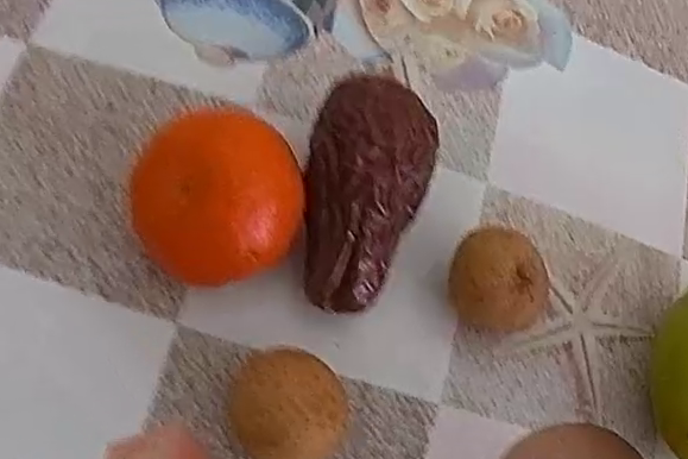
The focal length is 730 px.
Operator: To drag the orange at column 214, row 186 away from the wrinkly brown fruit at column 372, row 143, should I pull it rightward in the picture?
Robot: no
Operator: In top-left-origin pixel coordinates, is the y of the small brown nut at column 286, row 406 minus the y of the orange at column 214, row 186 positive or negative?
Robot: positive
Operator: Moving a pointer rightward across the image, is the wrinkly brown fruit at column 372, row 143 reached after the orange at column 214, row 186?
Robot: yes
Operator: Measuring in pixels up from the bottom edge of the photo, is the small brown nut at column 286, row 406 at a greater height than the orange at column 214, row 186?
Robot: no
